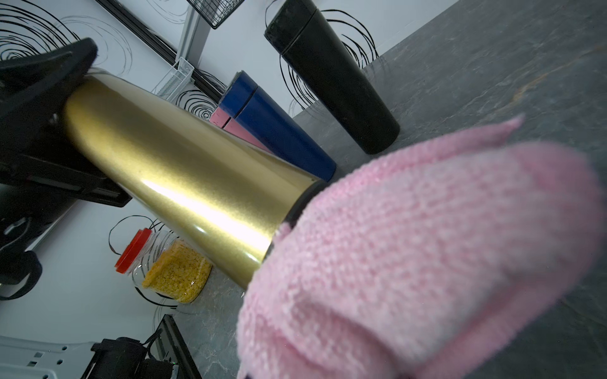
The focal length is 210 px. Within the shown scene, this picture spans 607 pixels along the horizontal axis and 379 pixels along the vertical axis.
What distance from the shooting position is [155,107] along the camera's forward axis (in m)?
0.126

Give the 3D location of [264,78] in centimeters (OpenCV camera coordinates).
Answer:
(-11.9, -37.4, 77.3)

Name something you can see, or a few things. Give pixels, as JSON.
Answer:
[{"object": "cloth", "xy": [427, 246]}]

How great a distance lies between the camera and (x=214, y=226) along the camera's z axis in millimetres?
92

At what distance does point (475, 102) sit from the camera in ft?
0.830

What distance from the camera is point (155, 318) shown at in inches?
26.41

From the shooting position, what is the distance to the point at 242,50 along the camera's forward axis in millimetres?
715

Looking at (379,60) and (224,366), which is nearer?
(224,366)

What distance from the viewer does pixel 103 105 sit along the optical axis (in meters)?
0.129

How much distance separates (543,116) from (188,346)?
2.161 ft

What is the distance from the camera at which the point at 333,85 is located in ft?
0.899

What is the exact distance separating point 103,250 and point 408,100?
85.4 cm

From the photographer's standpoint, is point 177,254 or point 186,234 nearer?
point 186,234

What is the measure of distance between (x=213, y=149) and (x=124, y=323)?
2.632ft

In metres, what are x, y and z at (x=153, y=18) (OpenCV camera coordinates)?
(-0.495, -0.549, 0.730)

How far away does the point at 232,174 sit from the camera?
9.7cm

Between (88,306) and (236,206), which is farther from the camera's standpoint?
(88,306)

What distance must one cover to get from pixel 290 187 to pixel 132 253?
57.9cm
